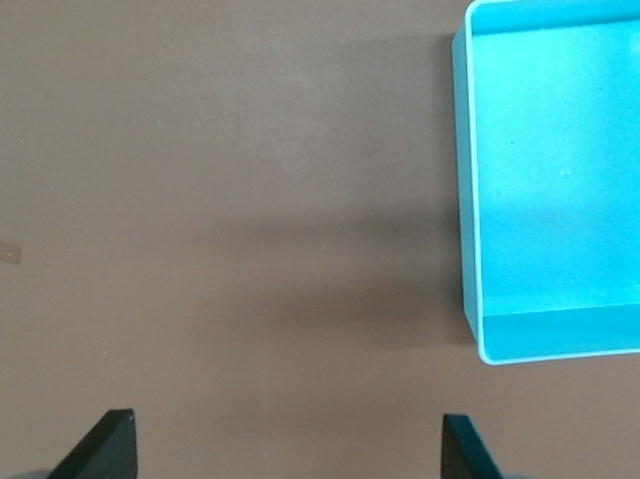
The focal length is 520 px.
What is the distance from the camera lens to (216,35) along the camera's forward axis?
1.728ft

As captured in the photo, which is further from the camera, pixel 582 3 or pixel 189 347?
pixel 189 347

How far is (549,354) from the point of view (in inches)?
18.78

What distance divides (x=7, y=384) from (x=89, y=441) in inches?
22.84

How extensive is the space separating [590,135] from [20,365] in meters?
0.68

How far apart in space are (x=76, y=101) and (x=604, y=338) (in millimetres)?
584

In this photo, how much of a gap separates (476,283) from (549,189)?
0.15 metres

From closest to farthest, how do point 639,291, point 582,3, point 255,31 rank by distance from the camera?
1. point 582,3
2. point 255,31
3. point 639,291

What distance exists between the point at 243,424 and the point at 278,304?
15.2cm

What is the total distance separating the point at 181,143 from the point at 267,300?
19.2cm

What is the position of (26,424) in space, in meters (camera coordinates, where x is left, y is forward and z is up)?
(0.347, 0.617, -0.219)

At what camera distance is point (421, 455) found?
1.988ft

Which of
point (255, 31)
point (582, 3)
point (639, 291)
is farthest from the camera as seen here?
point (639, 291)

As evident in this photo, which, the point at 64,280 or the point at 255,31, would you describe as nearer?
the point at 255,31

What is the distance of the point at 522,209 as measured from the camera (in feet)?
1.80

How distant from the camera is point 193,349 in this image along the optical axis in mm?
591

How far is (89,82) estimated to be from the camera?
54.0cm

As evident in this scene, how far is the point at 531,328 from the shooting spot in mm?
535

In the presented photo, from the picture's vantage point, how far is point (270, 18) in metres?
0.52

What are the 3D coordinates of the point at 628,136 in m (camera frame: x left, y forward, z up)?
(-0.319, 0.530, 0.107)

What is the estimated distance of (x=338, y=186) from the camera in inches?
21.68

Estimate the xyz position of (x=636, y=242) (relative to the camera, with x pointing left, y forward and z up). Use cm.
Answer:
(-34.0, 55.0, -0.4)
